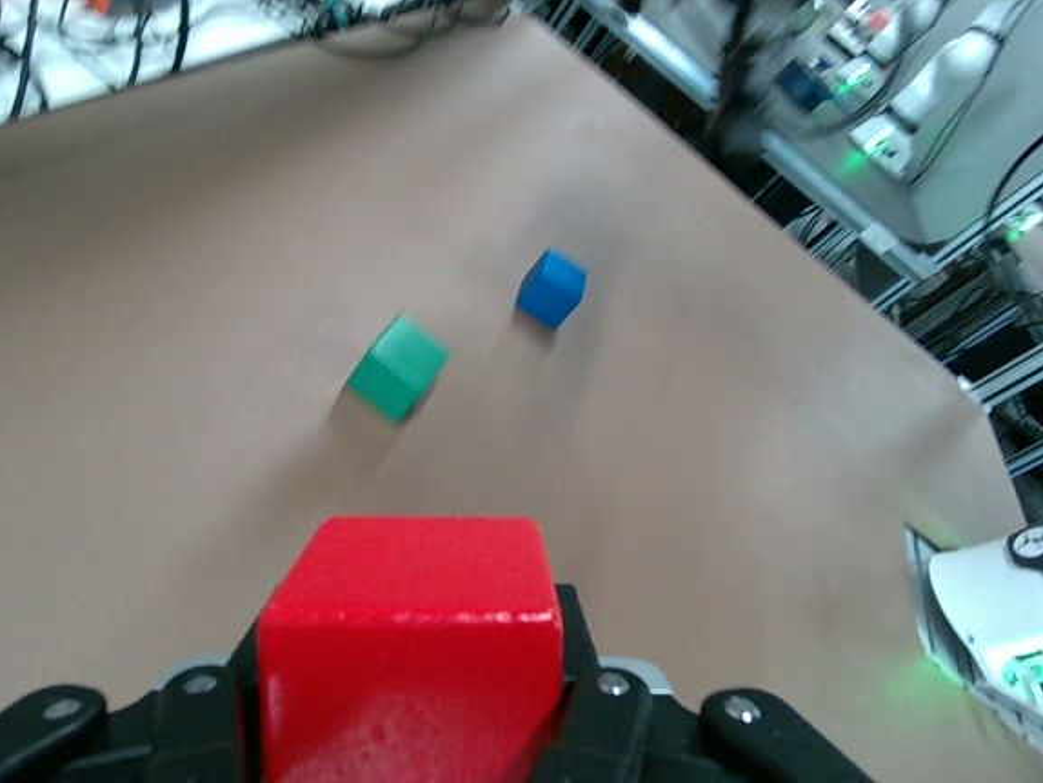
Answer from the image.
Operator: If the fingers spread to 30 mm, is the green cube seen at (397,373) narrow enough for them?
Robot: No.
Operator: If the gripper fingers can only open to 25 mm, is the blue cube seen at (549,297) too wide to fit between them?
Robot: Yes.
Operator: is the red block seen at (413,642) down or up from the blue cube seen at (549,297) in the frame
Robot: Down.
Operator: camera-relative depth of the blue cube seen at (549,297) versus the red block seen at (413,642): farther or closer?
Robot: Farther.
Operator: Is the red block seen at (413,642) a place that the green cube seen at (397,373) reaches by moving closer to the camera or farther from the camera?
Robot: Closer.
